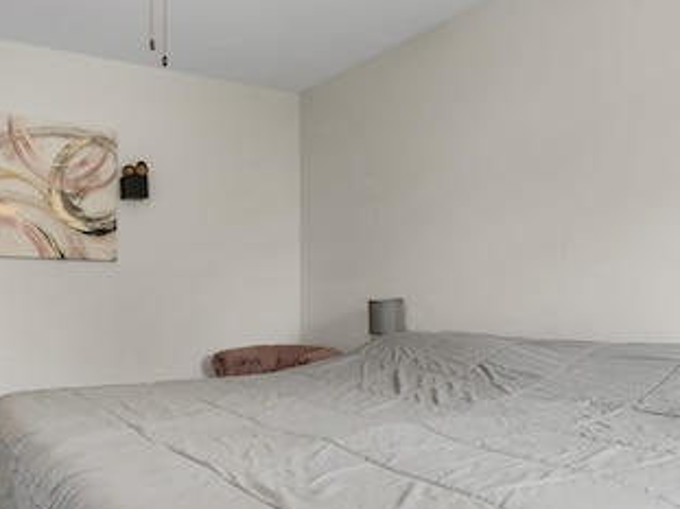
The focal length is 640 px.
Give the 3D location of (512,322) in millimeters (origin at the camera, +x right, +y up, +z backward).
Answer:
(788, -334, -3091)

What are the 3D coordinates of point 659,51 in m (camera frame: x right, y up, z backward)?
(1.19, 0.75, -2.70)

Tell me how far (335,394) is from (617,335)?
1.16m

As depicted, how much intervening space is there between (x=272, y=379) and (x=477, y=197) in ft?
4.47

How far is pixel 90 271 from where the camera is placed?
366 centimetres

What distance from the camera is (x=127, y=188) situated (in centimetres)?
376

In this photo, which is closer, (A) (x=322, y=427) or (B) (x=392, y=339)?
(A) (x=322, y=427)

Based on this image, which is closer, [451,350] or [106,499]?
[106,499]

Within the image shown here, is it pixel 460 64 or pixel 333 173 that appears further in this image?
pixel 333 173

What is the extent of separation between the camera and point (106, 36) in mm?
3500

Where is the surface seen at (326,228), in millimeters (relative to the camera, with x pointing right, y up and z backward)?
(-109, 155, -4300)

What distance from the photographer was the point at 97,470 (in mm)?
1312

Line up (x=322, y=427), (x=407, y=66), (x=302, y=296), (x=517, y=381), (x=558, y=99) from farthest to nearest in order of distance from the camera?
(x=302, y=296)
(x=407, y=66)
(x=558, y=99)
(x=517, y=381)
(x=322, y=427)

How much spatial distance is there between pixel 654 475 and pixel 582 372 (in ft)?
3.26

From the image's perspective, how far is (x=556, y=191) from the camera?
298cm

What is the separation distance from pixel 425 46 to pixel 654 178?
4.95ft

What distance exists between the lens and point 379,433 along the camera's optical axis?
1771mm

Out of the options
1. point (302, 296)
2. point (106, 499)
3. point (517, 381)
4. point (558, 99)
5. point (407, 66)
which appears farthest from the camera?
point (302, 296)

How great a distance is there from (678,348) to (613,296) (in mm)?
456

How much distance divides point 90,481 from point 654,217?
2.29 m

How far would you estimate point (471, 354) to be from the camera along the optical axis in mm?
2732

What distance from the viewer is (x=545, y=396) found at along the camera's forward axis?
7.66 feet

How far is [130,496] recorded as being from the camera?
3.75 feet
